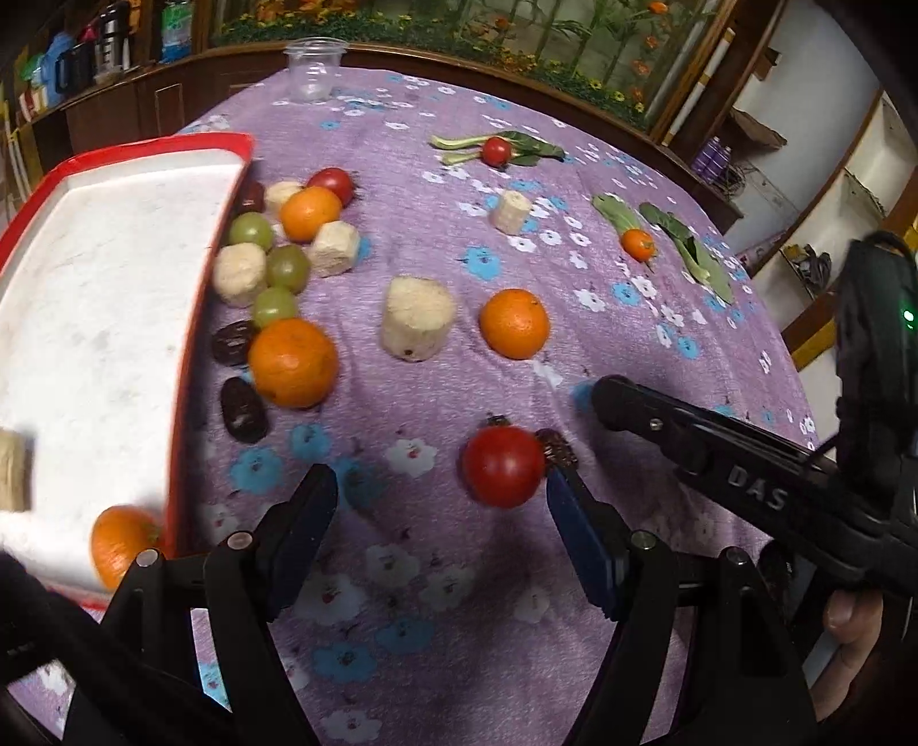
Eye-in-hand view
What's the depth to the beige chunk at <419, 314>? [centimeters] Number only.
14.9
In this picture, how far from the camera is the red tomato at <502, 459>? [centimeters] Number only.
12.7
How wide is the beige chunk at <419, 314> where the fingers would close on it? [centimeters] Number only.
3.0
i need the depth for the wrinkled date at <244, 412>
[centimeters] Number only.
12.0
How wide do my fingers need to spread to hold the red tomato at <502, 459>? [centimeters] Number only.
3.2
